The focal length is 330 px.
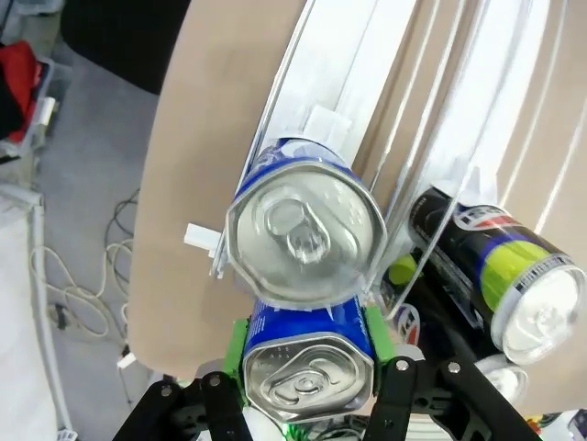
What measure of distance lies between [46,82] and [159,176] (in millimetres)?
1096

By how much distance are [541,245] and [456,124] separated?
0.409ft

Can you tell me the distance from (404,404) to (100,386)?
6.485 ft

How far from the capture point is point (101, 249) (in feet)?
3.972

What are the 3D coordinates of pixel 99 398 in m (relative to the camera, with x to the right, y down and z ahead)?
(-1.130, 1.000, 1.521)

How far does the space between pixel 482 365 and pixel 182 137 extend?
238 millimetres

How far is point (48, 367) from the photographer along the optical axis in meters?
1.388

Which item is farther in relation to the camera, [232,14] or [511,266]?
[232,14]

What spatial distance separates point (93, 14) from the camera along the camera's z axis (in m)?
0.577

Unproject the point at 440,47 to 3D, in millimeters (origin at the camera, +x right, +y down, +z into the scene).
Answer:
(107, -130, 203)

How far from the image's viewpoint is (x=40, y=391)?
52.43 inches

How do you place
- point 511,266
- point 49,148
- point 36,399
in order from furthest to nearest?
point 36,399 → point 49,148 → point 511,266

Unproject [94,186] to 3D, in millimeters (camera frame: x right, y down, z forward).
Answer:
(-771, -150, 1127)

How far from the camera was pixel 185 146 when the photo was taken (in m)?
0.233

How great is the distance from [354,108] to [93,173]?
3.980 feet

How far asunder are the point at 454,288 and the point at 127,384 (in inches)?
71.03

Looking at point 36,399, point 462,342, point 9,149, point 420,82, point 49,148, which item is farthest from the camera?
point 36,399

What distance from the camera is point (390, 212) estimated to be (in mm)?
247

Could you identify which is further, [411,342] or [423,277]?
[423,277]

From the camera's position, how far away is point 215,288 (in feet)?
0.914

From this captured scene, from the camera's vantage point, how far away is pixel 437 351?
163mm

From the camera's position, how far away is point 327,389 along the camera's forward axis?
0.352 feet
